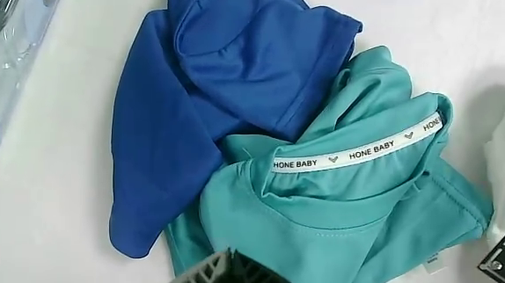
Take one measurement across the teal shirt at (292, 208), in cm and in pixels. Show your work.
Actual size ≈ 21.9 cm
Edge pixels: (175, 268), (446, 131)
Size in the image = sqrt((446 - 175)^2 + (268 - 131)^2) = 304 px
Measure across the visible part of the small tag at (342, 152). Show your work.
Actual size ≈ 10.8 cm
Edge pixels: (275, 172), (442, 125)
Size in the image = sqrt((442 - 275)^2 + (172 - 125)^2) = 173 px
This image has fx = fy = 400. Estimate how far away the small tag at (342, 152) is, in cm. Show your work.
Distance = focal length * actual size / size in the image = 400 * 10.8 / 173 = 25.0 cm
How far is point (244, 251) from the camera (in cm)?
27.0
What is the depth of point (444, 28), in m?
0.29
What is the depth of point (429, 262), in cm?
27.3
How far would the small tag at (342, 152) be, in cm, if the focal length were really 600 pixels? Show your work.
Distance = focal length * actual size / size in the image = 600 * 10.8 / 173 = 37.5 cm
